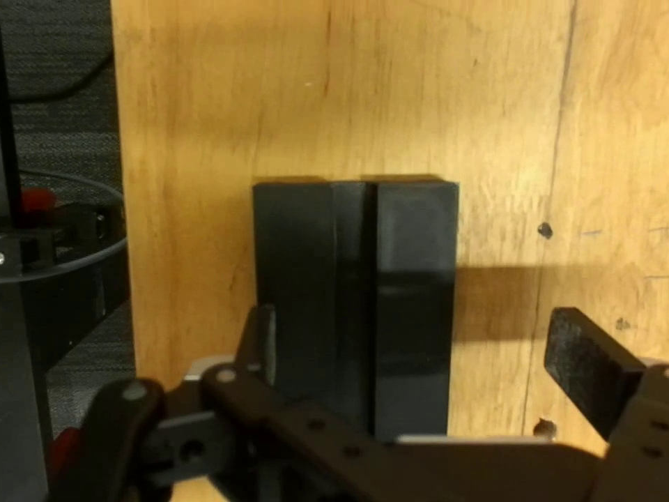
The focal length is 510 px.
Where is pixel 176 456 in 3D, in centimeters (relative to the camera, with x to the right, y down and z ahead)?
(-3.4, 4.5, 11.0)

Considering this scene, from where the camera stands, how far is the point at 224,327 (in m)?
0.177

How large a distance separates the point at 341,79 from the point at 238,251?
0.065m

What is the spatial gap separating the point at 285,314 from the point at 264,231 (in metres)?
0.028

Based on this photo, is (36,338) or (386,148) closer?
(386,148)

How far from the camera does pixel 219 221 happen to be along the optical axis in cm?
16.9

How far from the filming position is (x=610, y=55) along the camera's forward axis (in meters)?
0.169

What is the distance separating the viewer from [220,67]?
0.159m

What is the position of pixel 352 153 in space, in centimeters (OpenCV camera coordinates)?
(0.6, -3.2, 16.8)

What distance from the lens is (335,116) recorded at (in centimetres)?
16.5

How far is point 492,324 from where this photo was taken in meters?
0.186

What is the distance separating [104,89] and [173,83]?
3.272ft

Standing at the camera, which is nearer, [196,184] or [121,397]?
[121,397]

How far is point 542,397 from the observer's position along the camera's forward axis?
0.636ft

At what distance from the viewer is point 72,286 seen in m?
0.503

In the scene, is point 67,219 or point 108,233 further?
point 108,233

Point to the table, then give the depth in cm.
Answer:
(192, 237), 17.0 cm

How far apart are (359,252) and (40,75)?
1.088 meters
